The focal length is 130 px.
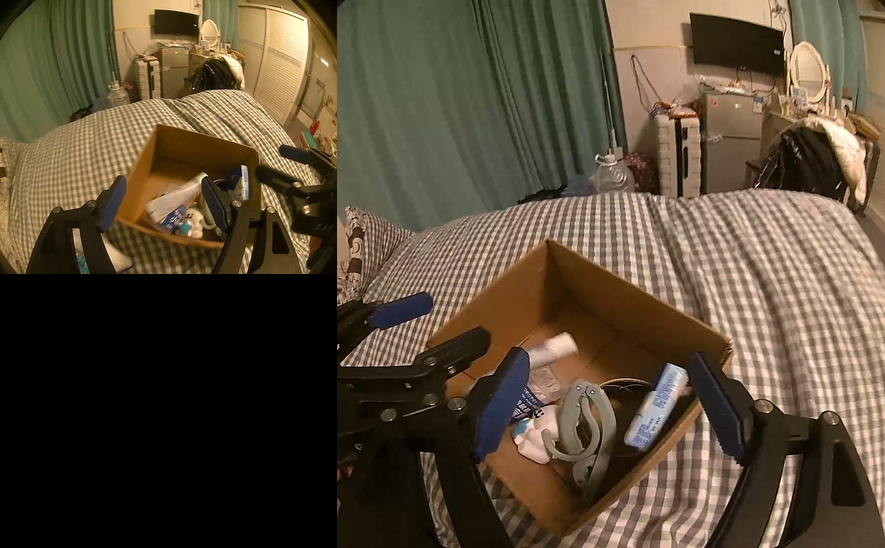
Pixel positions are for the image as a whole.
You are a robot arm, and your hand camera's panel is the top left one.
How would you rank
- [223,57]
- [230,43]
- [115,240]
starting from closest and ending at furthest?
1. [115,240]
2. [223,57]
3. [230,43]

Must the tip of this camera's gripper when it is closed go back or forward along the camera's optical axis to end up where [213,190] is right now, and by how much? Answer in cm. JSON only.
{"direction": "back", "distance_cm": 4.2}

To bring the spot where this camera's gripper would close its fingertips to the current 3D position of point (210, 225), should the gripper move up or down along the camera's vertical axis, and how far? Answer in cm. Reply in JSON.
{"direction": "down", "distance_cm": 11.0}

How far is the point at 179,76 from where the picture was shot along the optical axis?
63.63 inches

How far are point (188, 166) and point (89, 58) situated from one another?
1977 millimetres

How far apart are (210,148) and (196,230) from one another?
160 millimetres

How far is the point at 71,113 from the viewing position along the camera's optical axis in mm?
1624

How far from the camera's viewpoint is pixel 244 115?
1.421 ft

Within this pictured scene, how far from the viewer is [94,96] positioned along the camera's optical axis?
1755mm

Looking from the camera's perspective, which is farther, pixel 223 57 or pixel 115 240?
pixel 223 57

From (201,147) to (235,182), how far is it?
10.1cm

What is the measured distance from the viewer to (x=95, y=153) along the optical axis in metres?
0.330

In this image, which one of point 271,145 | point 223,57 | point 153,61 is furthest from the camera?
point 153,61

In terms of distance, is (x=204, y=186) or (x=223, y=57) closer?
(x=204, y=186)

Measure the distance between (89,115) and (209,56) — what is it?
1.904 m

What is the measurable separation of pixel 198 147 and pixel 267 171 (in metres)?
0.174

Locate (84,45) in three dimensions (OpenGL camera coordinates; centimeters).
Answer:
(-111.3, 138.6, -116.7)

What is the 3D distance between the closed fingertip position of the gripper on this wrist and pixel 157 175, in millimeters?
164

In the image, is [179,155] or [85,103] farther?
[85,103]

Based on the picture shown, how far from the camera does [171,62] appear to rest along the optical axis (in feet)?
4.750

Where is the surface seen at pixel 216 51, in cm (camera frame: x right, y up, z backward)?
(89.1, 154.9, -162.3)

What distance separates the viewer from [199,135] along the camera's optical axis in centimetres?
23.5

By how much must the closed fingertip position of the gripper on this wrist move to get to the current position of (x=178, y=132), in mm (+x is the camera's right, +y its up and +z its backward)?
(29, 58, -116)

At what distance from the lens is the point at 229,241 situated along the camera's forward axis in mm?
45

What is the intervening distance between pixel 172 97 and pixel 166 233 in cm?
184.3

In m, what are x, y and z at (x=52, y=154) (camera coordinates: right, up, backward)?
(-0.380, -0.035, -0.323)

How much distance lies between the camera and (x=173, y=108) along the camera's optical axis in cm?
46.9
